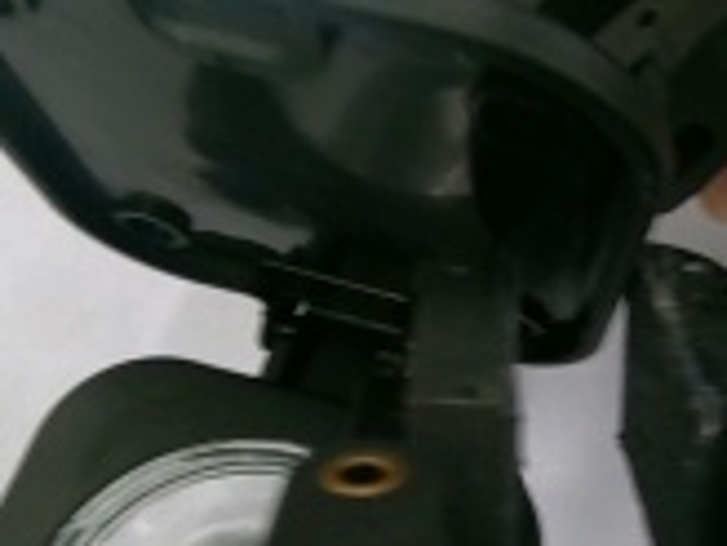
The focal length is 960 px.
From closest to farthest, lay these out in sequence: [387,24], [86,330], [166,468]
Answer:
[387,24] → [166,468] → [86,330]

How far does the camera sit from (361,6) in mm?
73

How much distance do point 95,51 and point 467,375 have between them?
42mm

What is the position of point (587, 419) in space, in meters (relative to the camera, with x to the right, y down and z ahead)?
(0.053, 0.034, 0.221)

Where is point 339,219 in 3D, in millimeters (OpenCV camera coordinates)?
(-2, -6, 103)

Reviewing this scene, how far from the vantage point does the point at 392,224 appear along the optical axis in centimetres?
10.1

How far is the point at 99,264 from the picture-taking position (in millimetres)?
241

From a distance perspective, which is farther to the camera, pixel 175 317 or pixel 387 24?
pixel 175 317

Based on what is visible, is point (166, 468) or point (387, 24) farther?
point (166, 468)

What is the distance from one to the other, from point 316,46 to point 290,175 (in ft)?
0.067

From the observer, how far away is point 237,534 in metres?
0.131

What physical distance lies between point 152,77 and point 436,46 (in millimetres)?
26

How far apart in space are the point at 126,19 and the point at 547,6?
0.314ft

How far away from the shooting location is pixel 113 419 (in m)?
0.137

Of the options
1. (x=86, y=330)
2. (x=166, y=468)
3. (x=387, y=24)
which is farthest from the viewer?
(x=86, y=330)

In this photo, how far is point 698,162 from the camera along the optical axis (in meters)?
0.145

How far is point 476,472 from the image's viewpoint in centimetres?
7.8

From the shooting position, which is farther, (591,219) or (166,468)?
(166,468)

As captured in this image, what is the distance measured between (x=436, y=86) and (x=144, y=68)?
2.6 cm

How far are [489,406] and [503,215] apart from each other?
2.3 centimetres

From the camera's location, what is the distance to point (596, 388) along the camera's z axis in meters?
0.224

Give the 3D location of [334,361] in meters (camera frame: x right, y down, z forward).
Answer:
(-0.004, 0.013, 0.142)

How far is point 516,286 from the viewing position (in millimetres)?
102
